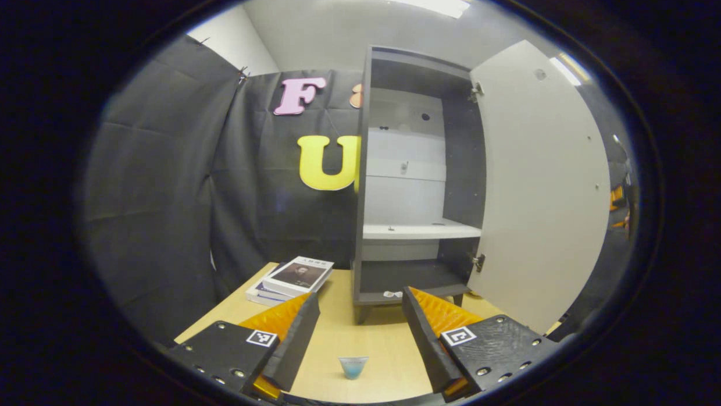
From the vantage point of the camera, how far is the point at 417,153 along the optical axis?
62.4cm

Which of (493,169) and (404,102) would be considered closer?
(493,169)

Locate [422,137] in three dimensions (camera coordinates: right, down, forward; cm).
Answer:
(23.0, -27.5, 62.3)

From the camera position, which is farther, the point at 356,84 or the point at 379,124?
the point at 356,84

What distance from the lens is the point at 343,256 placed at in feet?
2.870

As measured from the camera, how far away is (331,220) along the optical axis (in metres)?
0.868

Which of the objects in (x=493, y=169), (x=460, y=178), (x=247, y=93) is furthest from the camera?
(x=247, y=93)

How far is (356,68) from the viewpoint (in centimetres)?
90.0

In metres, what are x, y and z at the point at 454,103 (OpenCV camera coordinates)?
(0.339, -0.406, 0.518)

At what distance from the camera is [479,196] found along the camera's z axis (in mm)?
426

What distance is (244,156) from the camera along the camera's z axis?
0.809 m

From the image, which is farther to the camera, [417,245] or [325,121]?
[325,121]

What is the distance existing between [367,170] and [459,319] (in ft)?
1.827

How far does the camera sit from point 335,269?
0.879 metres

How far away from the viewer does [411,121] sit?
0.617m

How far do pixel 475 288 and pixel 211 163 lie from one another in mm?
1319

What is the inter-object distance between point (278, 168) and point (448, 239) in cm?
83.6

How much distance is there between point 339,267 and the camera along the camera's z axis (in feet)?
2.877

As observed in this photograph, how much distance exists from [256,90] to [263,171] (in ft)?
2.075

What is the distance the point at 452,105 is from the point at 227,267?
1.382 metres

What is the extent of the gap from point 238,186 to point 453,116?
103.3 centimetres

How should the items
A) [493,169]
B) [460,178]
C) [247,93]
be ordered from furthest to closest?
1. [247,93]
2. [460,178]
3. [493,169]

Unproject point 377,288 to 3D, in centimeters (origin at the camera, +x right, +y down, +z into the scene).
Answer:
(4.8, 26.5, 45.9)
